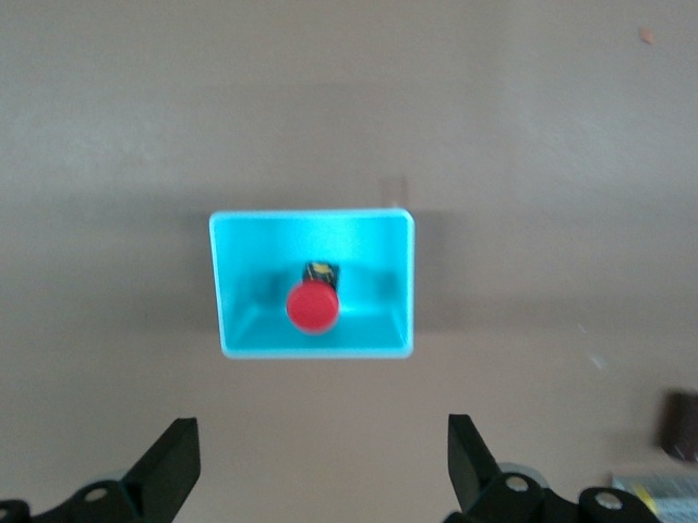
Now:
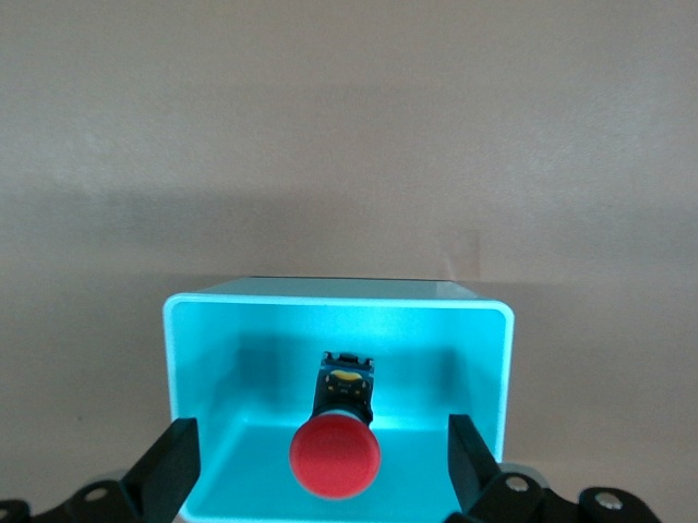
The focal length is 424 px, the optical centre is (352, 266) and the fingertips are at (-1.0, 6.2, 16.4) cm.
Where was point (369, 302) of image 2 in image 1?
[327, 212]
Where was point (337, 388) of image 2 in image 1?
[314, 274]
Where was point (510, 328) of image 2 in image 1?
[412, 230]
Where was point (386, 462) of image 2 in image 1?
[348, 325]
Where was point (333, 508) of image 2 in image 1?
[315, 341]
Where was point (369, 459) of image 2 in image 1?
[331, 305]
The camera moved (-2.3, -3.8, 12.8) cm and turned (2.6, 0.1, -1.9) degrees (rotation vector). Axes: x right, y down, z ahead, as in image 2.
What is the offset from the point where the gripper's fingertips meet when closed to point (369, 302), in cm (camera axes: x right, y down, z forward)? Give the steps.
Same point in image 1: (327, 212)
Lens distortion: small
Without the rotation = (327, 212) rotated by (-2.6, -0.1, 1.9) degrees = (328, 231)
Parallax in y = 231 − 302 = -71 px
Pixels from centre = 231 − 266 = -35 px
Depth = (focal length × move down − pixels from centre × move ahead) ÷ parallax = (424 × (-3.8) − (-35) × 12.8) ÷ (-71) = (-1611.2 − (-448)) ÷ (-71) = -1163.2 ÷ (-71) = 16.4 cm
Right of the camera = (x − centre x) × depth ÷ focal length = (369 − 352) × 16.4 ÷ 424 = 0.7 cm
Down from the camera = (y − centre y) × depth ÷ focal length = (302 − 266) × 16.4 ÷ 424 = 1.4 cm
Offset = (right, down, depth) − fingertips = (0.7, 1.4, 16.4) − (-1.0, 6.2, 16.4) = (1.7, -4.8, 0.0) cm
Would closing now pinch that exact spot? no
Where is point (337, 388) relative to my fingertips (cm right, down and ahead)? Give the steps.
Same point in image 1: (314, 274)
Lens distortion: small
Without the rotation = (314, 274) rotated by (-2.6, -0.1, 1.9) degrees = (313, 292)
Parallax in y = 292 − 388 = -96 px
Pixels from centre = 292 − 266 = 26 px
Depth = (focal length × move down − pixels from centre × move ahead) ÷ parallax = (424 × (-3.8) − 26 × 12.8) ÷ (-96) = (-1611.2 − 332.8) ÷ (-96) = -1944 ÷ (-96) = 20.2 cm
Right of the camera = (x − centre x) × depth ÷ focal length = (337 − 352) × 20.2 ÷ 424 = -0.7 cm
Down from the camera = (y − centre y) × depth ÷ focal length = (388 − 266) × 20.2 ÷ 424 = 5.8 cm
Offset = (right, down, depth) − fingertips = (-0.7, 5.8, 20.2) − (-1.0, 6.2, 16.4) = (0.3, -0.4, 3.8) cm
Would closing now pinch that exact spot? no
